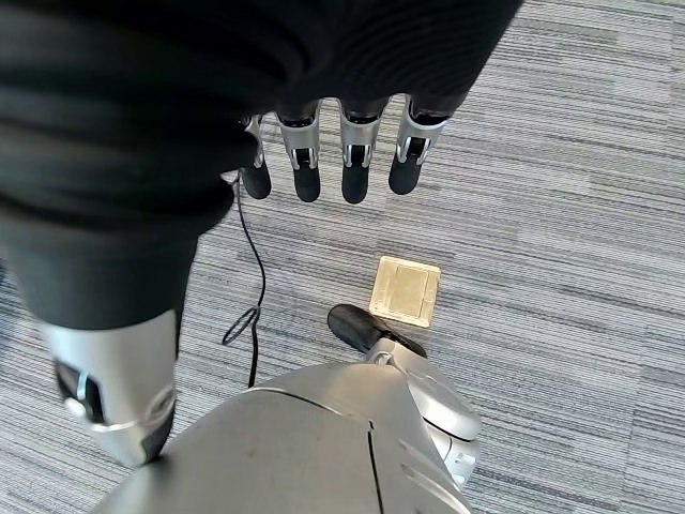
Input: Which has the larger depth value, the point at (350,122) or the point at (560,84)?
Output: the point at (560,84)
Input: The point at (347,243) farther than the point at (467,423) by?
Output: roughly 8.3 in
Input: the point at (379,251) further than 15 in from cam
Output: yes
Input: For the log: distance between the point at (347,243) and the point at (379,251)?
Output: roughly 2.3 in
